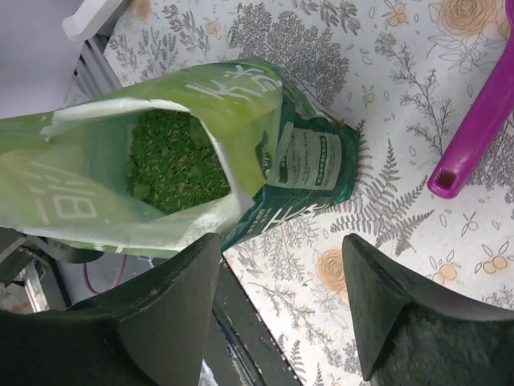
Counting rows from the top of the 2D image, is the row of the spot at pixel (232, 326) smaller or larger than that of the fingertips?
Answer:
Larger.
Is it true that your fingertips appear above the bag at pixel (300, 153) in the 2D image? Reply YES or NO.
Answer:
NO.
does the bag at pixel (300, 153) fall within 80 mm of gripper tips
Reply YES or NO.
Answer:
NO.
